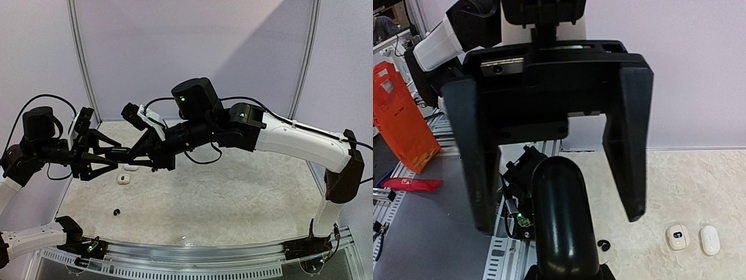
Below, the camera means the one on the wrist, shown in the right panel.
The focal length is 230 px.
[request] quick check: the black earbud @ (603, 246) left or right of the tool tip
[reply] right
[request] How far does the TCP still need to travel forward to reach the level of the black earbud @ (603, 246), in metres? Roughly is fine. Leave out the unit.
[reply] 0.25
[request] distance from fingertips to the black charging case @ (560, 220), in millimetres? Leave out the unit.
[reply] 32
